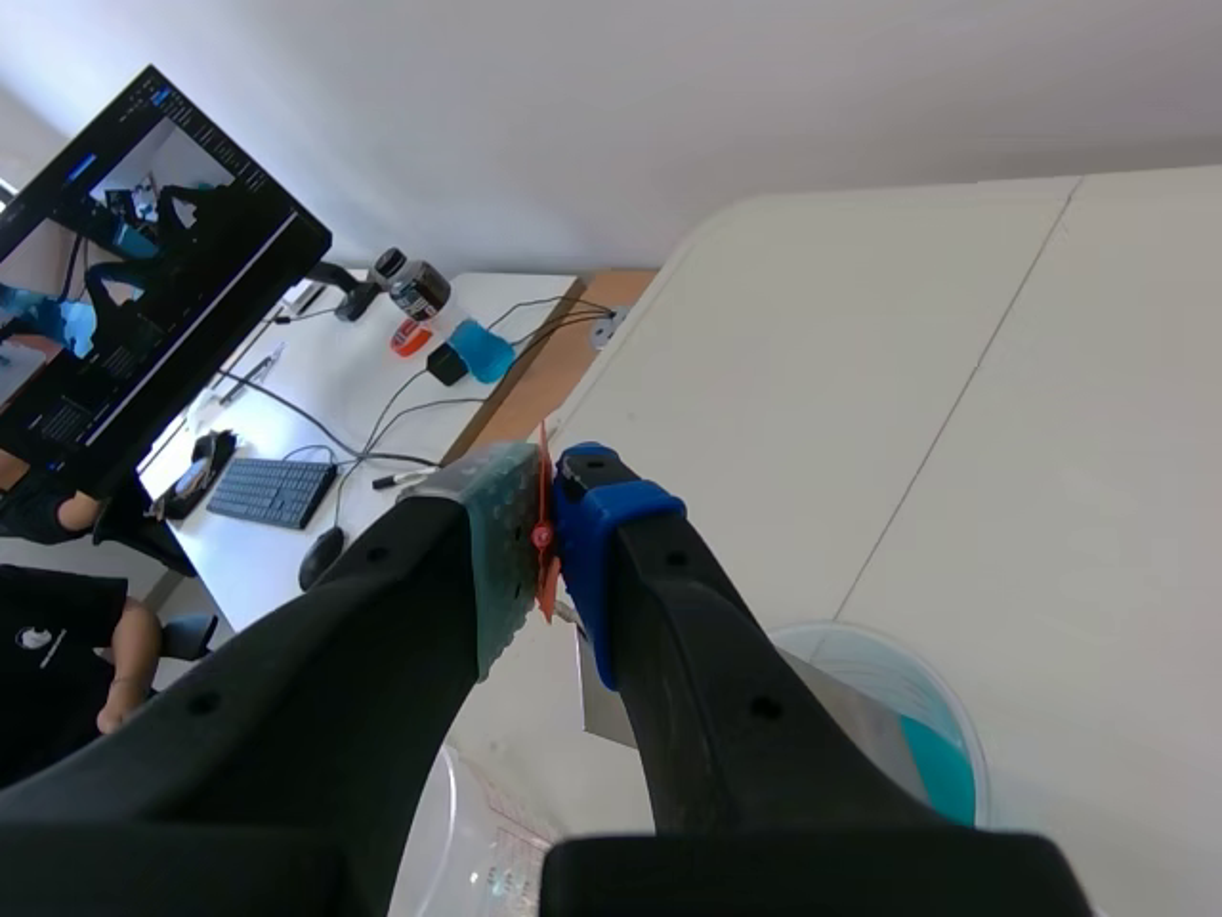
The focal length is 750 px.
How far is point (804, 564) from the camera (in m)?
0.355
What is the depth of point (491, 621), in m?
0.112
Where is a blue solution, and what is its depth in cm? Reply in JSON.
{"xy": [485, 352], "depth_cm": 105.0}
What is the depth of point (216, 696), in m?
0.064
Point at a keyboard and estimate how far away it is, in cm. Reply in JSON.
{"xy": [270, 491], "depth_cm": 126.0}
